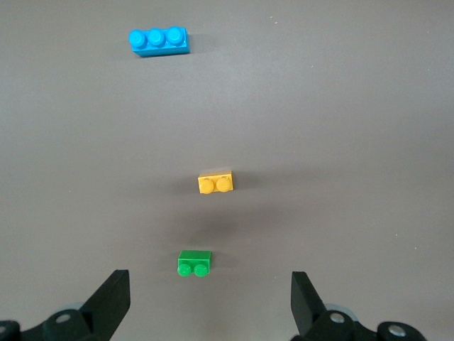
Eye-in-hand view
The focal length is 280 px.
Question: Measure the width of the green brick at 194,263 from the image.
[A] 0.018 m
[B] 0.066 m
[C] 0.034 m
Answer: [B] 0.066 m

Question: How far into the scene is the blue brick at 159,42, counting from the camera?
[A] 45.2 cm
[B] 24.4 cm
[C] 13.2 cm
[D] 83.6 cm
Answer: [A] 45.2 cm

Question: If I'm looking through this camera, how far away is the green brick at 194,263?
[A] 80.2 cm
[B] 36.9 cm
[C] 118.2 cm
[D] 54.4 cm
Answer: [D] 54.4 cm

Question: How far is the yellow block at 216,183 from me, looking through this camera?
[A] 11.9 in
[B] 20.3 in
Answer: [B] 20.3 in

